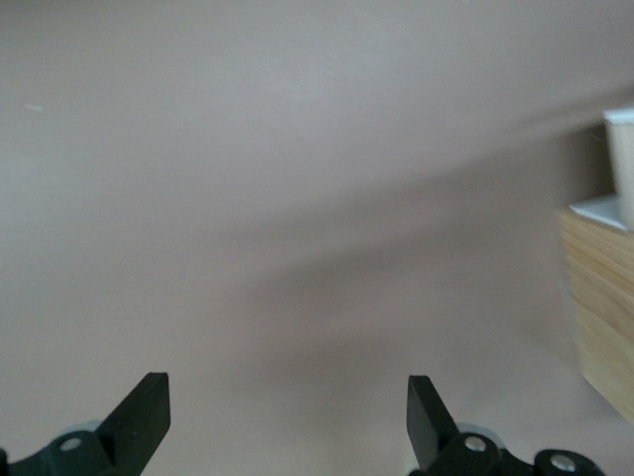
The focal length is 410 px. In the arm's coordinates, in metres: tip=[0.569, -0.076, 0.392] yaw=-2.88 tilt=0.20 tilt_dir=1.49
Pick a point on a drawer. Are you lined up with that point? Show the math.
Drawer: pixel (632, 173)
Going straight down, the gripper lands at: (327, 195)
Error right in the image ≈ 0.320 m
Error up in the image ≈ 0.041 m
Image right, in the arm's axes = (cos(yaw), sin(yaw)) = (cos(-2.88), sin(-2.88)) = (-0.966, -0.259)
Image up, in the arm's axes = (-sin(yaw), cos(yaw)) = (0.259, -0.966)
Move = error right × image right + error up × image up = 0.320 × (-0.966, -0.259) + 0.041 × (0.259, -0.966) = (-0.299, -0.122) m
Goal = tip + move = (0.569, -0.076) + (-0.299, -0.122) = (0.270, -0.198) m
Length of the move = √((-0.299)² + (-0.122)²) = 0.323 m
Lined up (within 0.02 m)? 0.323 ≥ 0.02, so no
